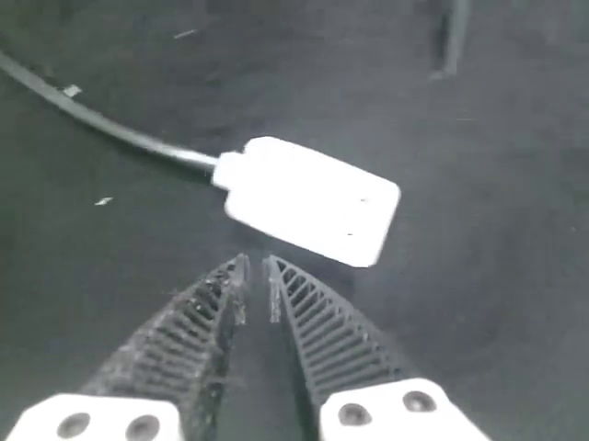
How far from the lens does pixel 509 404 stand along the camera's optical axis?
0.164 m

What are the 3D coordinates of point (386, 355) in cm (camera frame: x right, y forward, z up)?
(2.1, 8.9, -3.0)

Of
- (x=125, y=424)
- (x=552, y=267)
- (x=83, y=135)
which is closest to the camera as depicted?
(x=125, y=424)

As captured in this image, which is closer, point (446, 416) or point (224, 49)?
point (446, 416)

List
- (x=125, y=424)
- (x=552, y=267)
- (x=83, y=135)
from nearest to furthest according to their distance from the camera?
(x=125, y=424) < (x=83, y=135) < (x=552, y=267)

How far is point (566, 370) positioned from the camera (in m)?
0.166

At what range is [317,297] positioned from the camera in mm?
108

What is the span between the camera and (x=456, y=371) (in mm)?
161

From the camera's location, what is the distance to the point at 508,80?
155 millimetres

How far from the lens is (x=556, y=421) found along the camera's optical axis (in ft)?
0.549

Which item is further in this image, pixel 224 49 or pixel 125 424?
pixel 224 49

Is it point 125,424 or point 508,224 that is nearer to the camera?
point 125,424

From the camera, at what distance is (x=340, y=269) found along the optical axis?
6.08 inches

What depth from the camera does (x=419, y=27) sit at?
0.150 m

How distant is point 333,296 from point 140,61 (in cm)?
10.2

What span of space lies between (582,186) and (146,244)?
0.541 feet

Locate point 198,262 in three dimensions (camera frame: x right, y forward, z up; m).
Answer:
(-0.032, 0.148, -0.017)

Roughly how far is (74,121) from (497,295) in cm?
16.5

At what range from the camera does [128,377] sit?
0.082 m

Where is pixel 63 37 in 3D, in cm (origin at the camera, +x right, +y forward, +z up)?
(-7.5, 13.9, 5.9)

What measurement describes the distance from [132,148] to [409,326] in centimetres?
12.0

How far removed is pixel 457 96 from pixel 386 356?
10.6cm

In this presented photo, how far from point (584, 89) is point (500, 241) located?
66 millimetres
